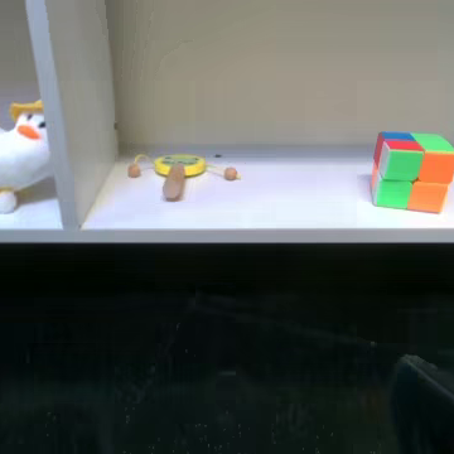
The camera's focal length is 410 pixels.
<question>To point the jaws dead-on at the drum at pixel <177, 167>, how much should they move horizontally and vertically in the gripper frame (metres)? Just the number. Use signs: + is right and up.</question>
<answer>-0.021, -0.060</answer>
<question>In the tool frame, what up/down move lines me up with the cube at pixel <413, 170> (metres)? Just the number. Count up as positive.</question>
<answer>-0.036</answer>
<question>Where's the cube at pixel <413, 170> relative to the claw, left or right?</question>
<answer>right</answer>
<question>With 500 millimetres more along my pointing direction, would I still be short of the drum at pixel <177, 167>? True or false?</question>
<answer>false</answer>
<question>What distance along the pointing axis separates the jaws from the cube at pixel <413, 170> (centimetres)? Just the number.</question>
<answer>23.2</answer>
